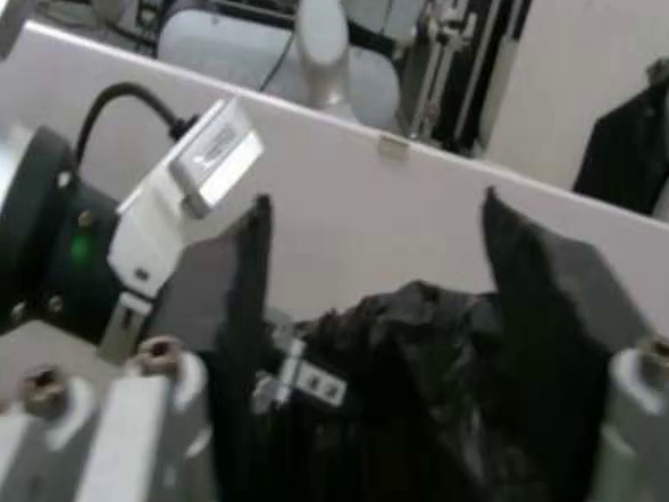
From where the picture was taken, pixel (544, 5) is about 1.96 m away.
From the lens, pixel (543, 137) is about 1.87 m away.
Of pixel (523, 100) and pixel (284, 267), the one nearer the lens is pixel (284, 267).
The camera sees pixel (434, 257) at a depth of 0.83 m.
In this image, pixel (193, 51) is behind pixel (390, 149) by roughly 0.38 m.
